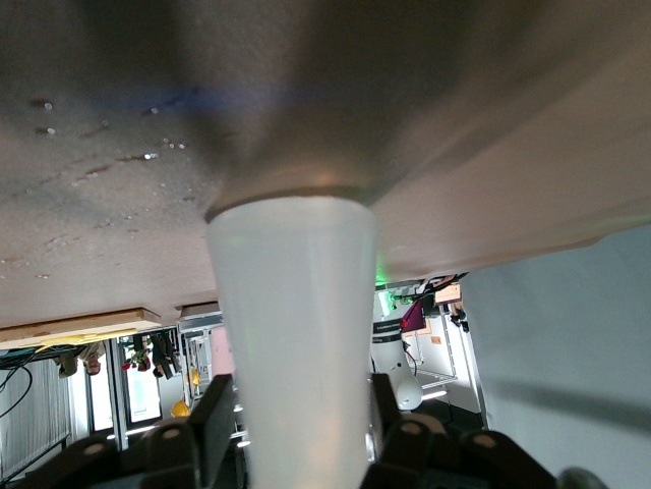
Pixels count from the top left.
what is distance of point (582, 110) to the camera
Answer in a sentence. It's 108 millimeters away.
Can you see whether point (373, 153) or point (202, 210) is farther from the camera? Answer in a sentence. Point (202, 210) is the farther one.
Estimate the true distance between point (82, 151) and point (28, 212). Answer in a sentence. It comes to 46 millimeters.
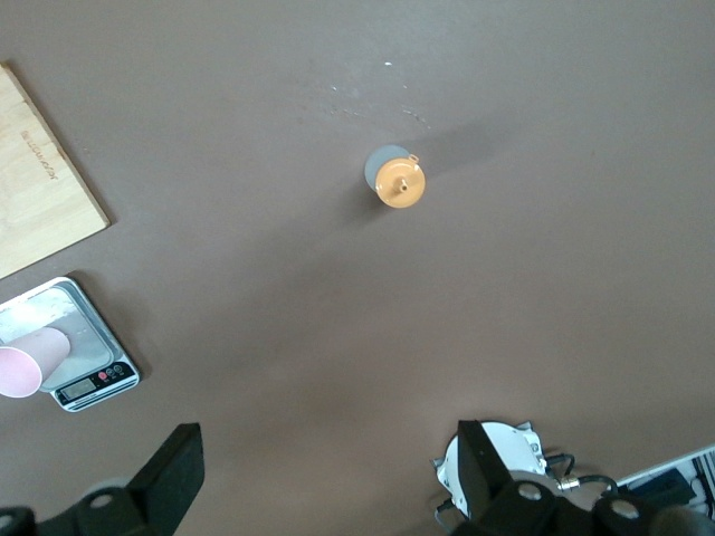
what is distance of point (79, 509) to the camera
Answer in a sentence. It's 101 millimeters away.
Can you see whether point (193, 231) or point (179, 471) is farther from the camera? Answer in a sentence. Point (193, 231) is the farther one.
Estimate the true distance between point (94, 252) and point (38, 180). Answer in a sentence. It comes to 121 millimeters.
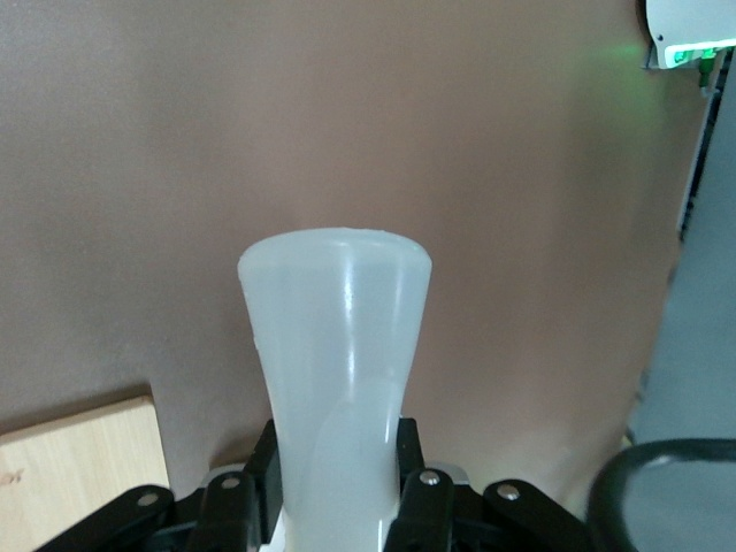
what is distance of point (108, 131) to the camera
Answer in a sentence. It's 284 millimeters away.
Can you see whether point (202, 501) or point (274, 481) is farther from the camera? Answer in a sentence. Point (274, 481) is the farther one.
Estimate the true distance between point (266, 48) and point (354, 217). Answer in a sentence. It comes to 152 millimeters.
